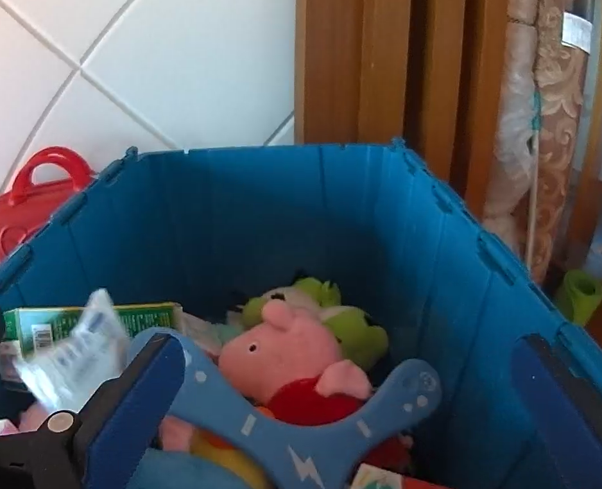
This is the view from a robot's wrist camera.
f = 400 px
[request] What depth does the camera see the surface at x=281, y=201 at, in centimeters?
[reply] The depth is 57.5cm.
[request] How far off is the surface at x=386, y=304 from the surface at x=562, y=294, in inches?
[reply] They're about 35.5in apart.
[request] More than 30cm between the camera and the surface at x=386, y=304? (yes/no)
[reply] Yes.
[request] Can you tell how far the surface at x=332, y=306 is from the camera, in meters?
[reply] That's 0.530m.
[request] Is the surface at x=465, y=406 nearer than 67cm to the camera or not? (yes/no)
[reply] Yes.
